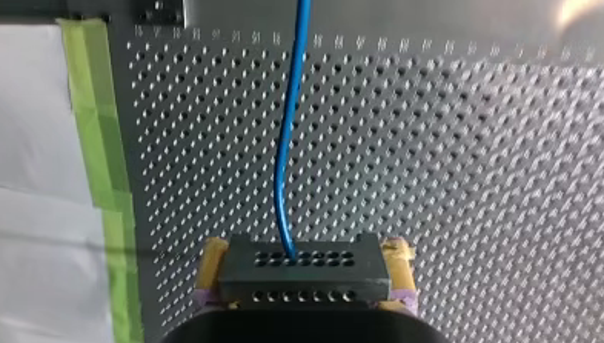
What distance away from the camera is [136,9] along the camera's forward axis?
45.4 centimetres

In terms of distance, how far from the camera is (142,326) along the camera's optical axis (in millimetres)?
622

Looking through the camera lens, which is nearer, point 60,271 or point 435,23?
point 435,23

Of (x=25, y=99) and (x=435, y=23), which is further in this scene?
(x=25, y=99)

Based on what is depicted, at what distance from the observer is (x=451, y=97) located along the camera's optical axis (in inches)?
17.40

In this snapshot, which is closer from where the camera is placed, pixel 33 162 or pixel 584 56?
pixel 584 56

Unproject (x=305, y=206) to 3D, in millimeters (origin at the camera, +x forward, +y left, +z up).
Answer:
(510, -3, -39)

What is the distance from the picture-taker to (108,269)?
59.1 centimetres

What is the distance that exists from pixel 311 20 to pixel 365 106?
9.6cm

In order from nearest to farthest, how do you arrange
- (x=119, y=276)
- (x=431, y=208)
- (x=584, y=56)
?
(x=584, y=56) → (x=431, y=208) → (x=119, y=276)

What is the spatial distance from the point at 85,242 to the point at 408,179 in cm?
40.3

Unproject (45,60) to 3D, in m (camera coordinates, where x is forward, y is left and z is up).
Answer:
(0.493, 0.270, 0.116)

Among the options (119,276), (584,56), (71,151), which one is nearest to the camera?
(584,56)

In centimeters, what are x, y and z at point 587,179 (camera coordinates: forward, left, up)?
(45.2, -27.7, -0.8)

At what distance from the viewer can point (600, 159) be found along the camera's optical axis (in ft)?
1.451

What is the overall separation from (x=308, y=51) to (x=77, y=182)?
1.030 ft

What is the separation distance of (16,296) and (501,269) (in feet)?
2.100

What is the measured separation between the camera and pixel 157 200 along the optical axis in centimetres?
53.8

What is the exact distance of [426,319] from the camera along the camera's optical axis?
0.544m

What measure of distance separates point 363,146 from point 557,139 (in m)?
0.181

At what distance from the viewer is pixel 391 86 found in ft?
1.466

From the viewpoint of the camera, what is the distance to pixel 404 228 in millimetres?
502

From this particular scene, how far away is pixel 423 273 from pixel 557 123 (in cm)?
20.6
